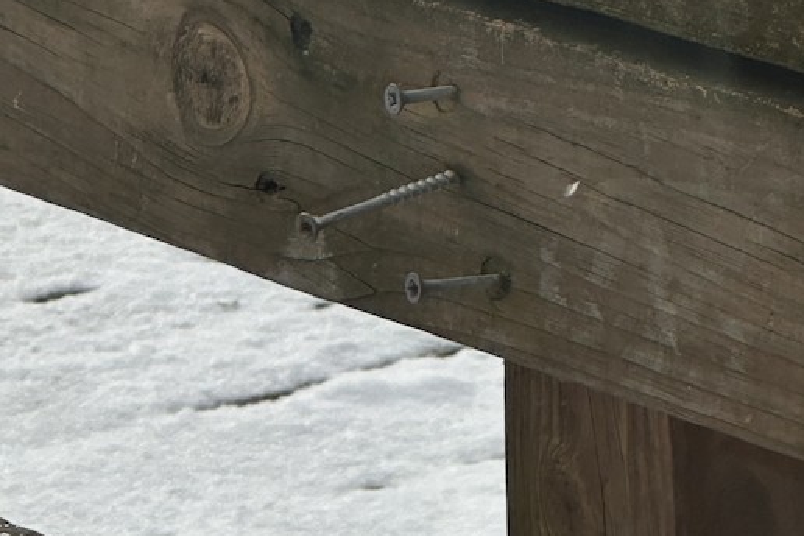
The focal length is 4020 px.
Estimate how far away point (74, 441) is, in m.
1.929
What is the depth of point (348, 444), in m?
1.941
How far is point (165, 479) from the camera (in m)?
1.892
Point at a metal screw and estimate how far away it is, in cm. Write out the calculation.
Location: (377, 201)
Endpoints: (298, 229), (457, 175)
Size in the image = sqrt((457 - 298)^2 + (229 - 175)^2) = 168 px
Actual size ≈ 4.5 cm
Distance from the camera = focal length * actual size / size in the image = 4020 * 4.5 / 168 = 107.7 cm
